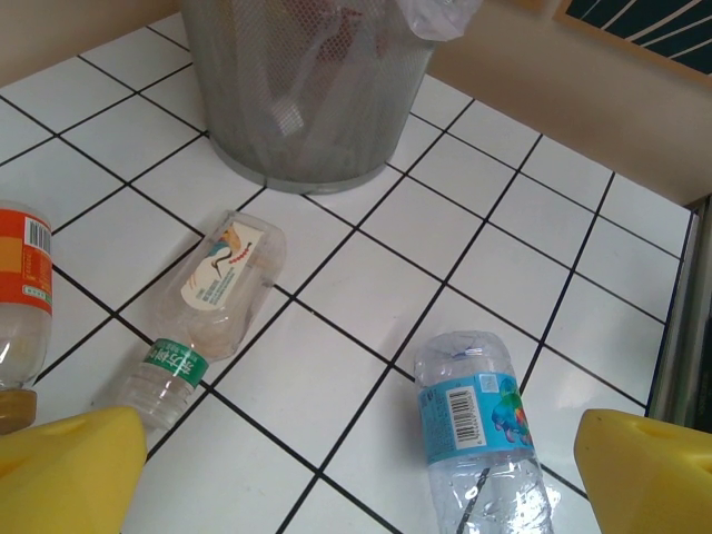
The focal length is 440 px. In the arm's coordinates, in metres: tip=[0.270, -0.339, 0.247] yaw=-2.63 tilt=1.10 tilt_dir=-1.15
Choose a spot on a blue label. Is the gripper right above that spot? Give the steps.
Blue label: pixel (473, 414)
Spot straight below the gripper: below the image
Gap right in the image ≈ 0.101 m
Gap up in the image ≈ 0.061 m
Image right, in the arm's axes = (cos(yaw), sin(yaw)) = (cos(-2.63), sin(-2.63)) = (-0.872, -0.490)
Image up, in the arm's axes = (-sin(yaw), cos(yaw)) = (0.490, -0.872)
Move = gap right × image right + gap up × image up = 0.101 × (-0.872, -0.490) + 0.061 × (0.490, -0.872) = (-0.058, -0.103) m
Goal = tip + move = (0.270, -0.339) + (-0.058, -0.103) = (0.212, -0.442) m
Distance to move = √((-0.058)² + (-0.103)²) = 0.118 m
Lined up (within 0.02 m)? 0.118 ≥ 0.02, so no
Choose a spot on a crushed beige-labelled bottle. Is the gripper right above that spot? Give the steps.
Crushed beige-labelled bottle: pixel (214, 297)
Spot straight below the gripper: below the image
Gap right in the image ≈ -0.070 m
Gap up in the image ≈ 0.136 m
Image right, in the arm's axes = (cos(yaw), sin(yaw)) = (cos(-2.63), sin(-2.63)) = (-0.872, -0.490)
Image up, in the arm's axes = (-sin(yaw), cos(yaw)) = (0.490, -0.872)
Move = gap right × image right + gap up × image up = -0.070 × (-0.872, -0.490) + 0.136 × (0.490, -0.872) = (0.128, -0.084) m
Goal = tip + move = (0.270, -0.339) + (0.128, -0.084) = (0.398, -0.423) m
Distance to move = √(0.128² + (-0.084)²) = 0.153 m
Lined up (within 0.02 m)? 0.153 ≥ 0.02, so no
